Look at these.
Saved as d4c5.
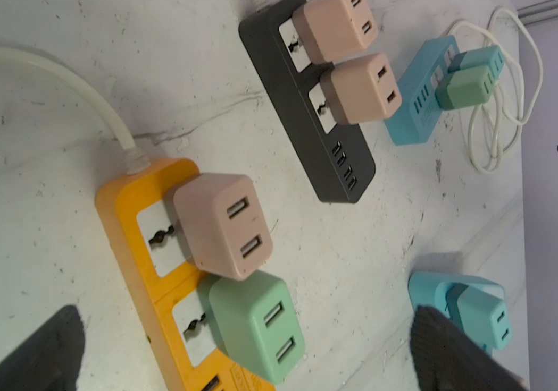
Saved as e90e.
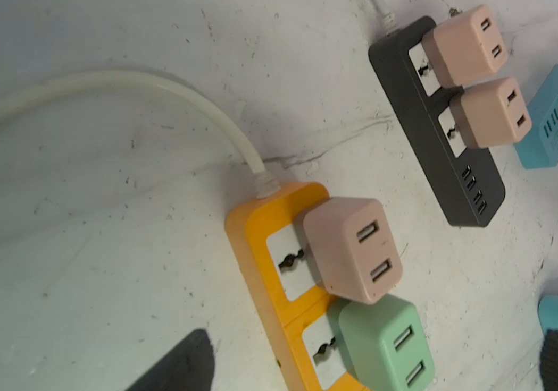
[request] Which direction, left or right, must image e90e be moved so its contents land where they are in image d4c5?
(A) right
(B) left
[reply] B
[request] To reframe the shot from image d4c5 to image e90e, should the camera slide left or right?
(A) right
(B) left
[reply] B
